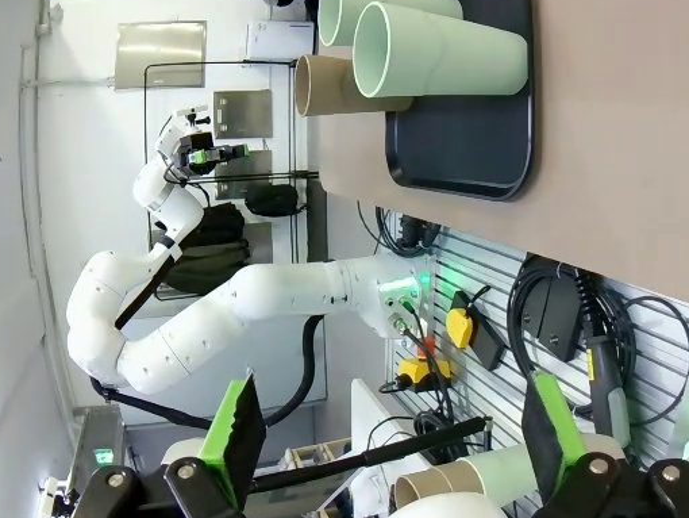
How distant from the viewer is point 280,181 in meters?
4.34

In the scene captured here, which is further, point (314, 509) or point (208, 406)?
point (208, 406)

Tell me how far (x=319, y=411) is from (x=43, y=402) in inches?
108.15

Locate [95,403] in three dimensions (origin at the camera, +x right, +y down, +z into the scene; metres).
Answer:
(-2.497, 1.424, 4.289)

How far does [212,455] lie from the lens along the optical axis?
0.10 meters

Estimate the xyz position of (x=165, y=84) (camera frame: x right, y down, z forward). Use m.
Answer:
(-1.564, -1.492, 3.852)

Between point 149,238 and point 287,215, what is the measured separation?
1.28 m

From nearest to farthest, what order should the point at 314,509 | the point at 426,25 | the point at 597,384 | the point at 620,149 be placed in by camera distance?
the point at 620,149 → the point at 426,25 → the point at 597,384 → the point at 314,509

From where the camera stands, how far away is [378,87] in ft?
1.31

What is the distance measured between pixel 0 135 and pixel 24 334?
4.849ft

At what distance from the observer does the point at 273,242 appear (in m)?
4.50

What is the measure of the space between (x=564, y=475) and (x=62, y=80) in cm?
452.9

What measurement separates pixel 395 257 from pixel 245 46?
3678 mm

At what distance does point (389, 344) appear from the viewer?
1198 mm

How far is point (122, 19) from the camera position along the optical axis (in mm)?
3607

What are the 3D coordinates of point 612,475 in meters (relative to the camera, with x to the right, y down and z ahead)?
(0.055, 0.045, 0.084)

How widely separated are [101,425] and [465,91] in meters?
5.02

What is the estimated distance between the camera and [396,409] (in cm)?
113.7

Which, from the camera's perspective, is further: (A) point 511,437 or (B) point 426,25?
(A) point 511,437

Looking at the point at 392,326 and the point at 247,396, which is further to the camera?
the point at 392,326

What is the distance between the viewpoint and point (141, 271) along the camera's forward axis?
1.00 metres

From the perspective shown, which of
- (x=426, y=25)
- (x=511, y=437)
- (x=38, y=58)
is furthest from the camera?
(x=38, y=58)

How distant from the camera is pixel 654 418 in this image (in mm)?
465
